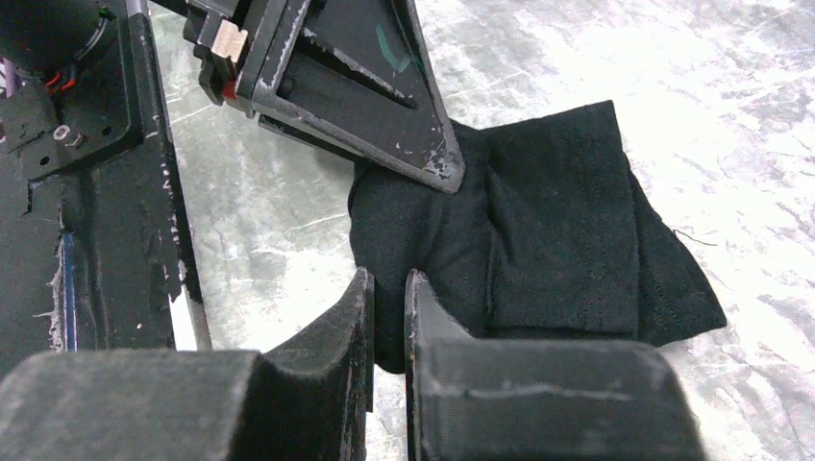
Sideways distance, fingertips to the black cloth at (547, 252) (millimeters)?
Right: 57 millimeters.

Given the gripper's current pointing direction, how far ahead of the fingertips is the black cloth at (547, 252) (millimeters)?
15 millimeters.

